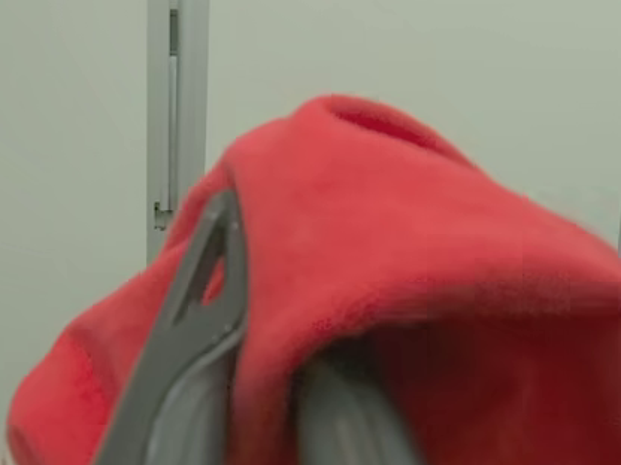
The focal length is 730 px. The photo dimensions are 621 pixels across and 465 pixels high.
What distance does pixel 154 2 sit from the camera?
0.85 metres

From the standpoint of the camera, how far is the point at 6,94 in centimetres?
76.1

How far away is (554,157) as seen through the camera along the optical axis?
1.37 metres

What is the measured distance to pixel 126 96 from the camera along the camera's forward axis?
84.9 centimetres

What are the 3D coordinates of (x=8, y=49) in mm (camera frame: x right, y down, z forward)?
(-327, -199, 751)

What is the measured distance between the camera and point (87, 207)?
0.85 m

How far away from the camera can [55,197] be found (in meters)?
0.82

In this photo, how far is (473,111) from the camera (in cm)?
121.9

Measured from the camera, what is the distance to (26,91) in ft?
2.54

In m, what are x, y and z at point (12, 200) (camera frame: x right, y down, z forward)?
(-0.333, -0.036, 0.789)

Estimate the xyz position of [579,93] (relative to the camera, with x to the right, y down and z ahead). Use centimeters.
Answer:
(49.8, -26.1, 138.1)

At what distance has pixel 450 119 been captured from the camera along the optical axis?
1.18m
